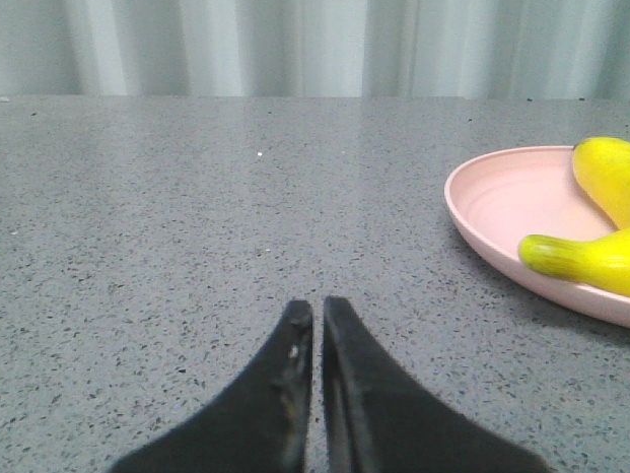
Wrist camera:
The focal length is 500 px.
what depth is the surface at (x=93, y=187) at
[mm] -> 372 mm
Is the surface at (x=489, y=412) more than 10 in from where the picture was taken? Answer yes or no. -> no
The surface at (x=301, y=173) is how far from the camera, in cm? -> 40.0 cm
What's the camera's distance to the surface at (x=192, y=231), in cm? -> 31.4 cm
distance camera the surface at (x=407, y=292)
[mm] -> 258 mm
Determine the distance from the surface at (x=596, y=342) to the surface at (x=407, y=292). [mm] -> 86 mm
